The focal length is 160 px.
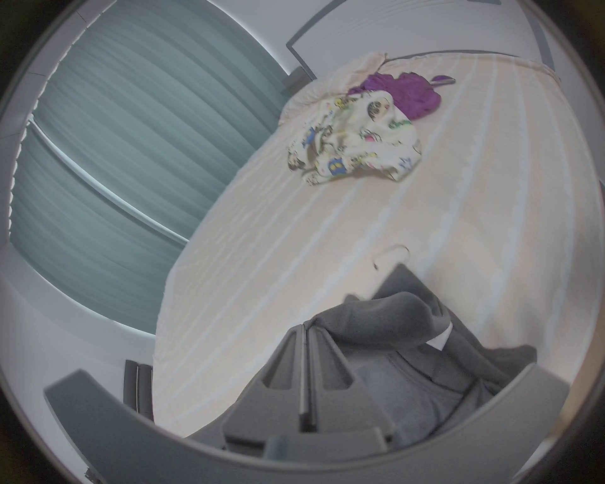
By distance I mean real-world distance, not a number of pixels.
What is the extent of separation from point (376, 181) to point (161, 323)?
1232mm

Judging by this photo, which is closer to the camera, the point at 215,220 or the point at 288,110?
the point at 215,220

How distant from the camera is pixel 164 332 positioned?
628mm

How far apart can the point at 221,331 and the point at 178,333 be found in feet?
1.247

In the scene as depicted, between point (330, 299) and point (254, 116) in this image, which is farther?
point (254, 116)

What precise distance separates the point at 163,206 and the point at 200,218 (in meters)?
0.365

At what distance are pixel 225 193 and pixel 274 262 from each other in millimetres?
906

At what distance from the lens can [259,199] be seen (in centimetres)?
50.3

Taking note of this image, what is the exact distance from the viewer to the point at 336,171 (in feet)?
0.901

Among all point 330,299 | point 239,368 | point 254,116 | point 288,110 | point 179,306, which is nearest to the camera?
point 330,299

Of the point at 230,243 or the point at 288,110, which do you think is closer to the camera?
the point at 230,243

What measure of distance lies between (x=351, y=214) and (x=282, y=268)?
0.477ft

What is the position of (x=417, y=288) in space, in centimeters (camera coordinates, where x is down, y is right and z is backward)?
(4.2, 10.4, -12.5)

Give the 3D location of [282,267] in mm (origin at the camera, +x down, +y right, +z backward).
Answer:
(44, -35, -282)

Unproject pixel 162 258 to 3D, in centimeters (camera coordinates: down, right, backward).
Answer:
(17.1, -141.4, -133.6)

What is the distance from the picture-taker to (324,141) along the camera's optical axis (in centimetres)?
29.2

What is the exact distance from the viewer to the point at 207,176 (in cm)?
124.4

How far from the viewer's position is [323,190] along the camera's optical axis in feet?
1.027

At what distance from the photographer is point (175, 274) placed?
0.953 m

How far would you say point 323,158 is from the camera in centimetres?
28.6

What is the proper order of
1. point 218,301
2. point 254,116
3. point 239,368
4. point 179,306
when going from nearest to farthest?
point 239,368 < point 218,301 < point 179,306 < point 254,116

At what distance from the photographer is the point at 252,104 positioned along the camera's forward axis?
1139 millimetres

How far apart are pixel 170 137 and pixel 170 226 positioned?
2.551 feet
